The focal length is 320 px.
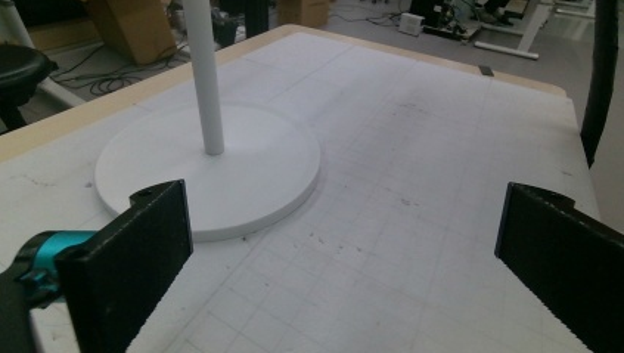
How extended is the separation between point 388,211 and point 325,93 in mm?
234

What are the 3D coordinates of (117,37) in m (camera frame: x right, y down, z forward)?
(-1.164, -0.829, 1.896)

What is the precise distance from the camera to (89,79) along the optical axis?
178.6 cm

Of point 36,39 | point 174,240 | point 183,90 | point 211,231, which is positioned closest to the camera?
point 174,240

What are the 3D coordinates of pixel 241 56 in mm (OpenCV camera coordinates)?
(-121, -204, 545)

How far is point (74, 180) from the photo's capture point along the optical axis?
28.5 centimetres

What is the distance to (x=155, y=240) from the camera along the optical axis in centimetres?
7.7

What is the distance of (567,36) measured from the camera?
3.222m

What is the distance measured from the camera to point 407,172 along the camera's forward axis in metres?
0.329

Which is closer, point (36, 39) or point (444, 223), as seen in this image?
point (444, 223)

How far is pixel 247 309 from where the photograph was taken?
20.5cm

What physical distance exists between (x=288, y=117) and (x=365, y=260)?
202 mm

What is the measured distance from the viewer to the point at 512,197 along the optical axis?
74mm

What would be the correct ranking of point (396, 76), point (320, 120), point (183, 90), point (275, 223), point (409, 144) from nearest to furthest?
point (275, 223) < point (409, 144) < point (320, 120) < point (183, 90) < point (396, 76)

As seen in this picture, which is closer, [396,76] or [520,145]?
[520,145]

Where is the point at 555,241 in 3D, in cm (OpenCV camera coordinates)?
(4.8, 1.3, 6.2)

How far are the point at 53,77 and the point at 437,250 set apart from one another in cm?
223.4

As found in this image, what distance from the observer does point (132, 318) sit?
2.66 inches

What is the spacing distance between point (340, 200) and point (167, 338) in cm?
16.8

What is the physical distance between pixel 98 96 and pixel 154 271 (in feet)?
6.303

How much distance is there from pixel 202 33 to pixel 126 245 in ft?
0.721

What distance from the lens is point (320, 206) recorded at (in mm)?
283
